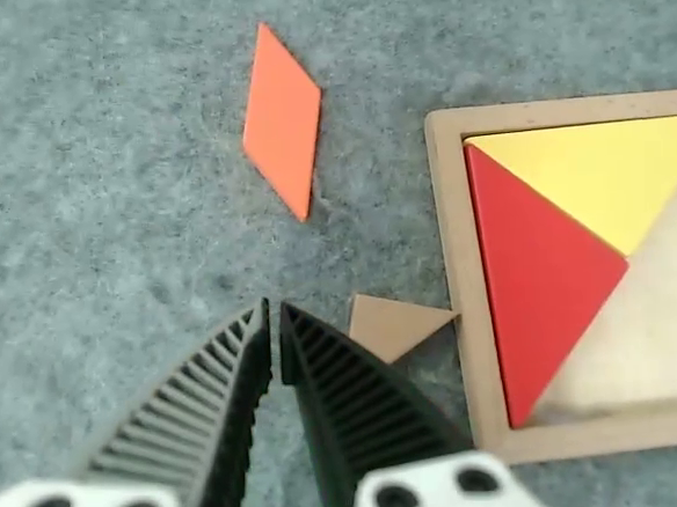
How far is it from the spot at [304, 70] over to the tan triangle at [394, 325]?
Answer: 9.6cm
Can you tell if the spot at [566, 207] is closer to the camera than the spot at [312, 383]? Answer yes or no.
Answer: no
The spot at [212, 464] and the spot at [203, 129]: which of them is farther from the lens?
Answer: the spot at [203, 129]
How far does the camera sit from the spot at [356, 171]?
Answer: 18.5cm
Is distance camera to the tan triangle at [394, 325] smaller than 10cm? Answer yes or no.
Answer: no
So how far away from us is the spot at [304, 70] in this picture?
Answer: 18.8cm
